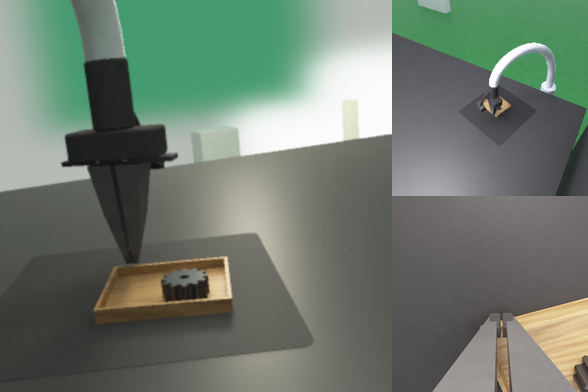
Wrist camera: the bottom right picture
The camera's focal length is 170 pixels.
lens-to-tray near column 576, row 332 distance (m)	0.131
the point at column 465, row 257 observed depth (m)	0.115
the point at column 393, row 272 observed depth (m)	0.121
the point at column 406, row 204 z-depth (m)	0.104
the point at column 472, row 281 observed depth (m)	0.121
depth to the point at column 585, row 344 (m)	0.135
